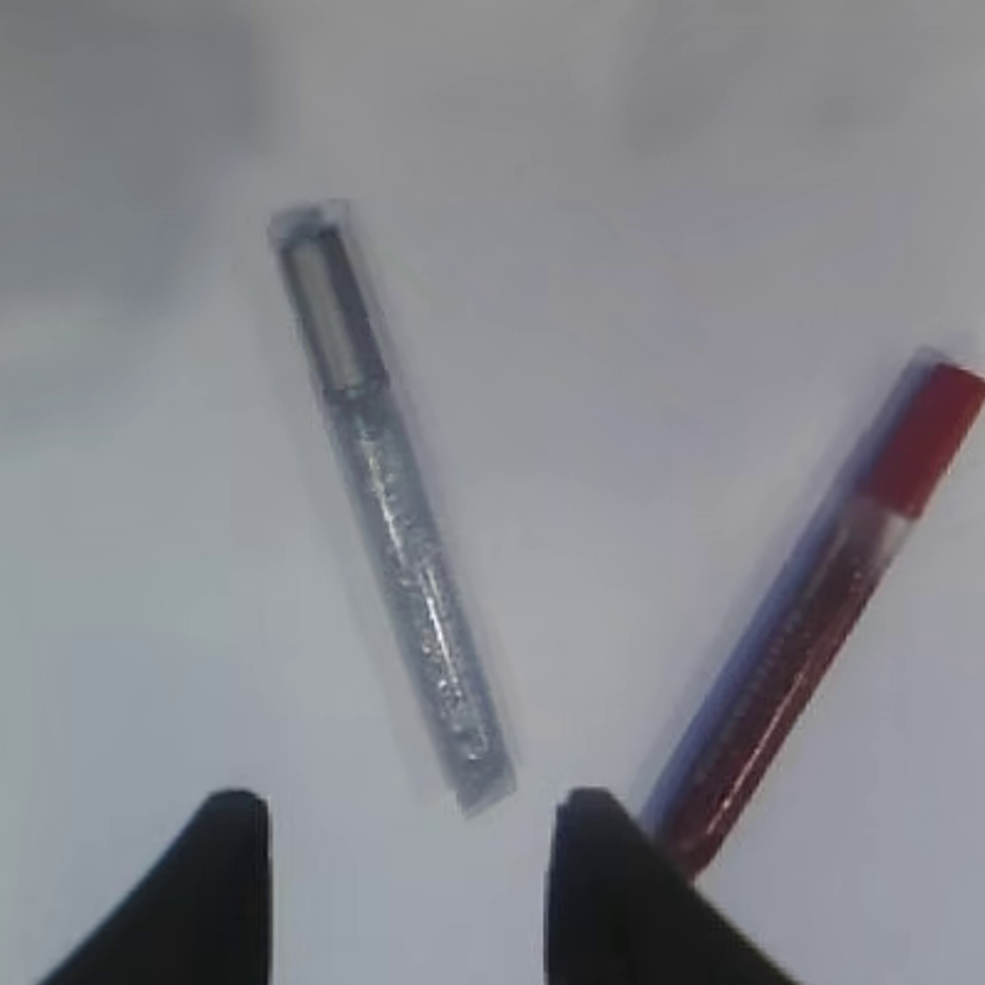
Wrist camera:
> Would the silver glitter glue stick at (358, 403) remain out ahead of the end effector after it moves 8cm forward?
yes
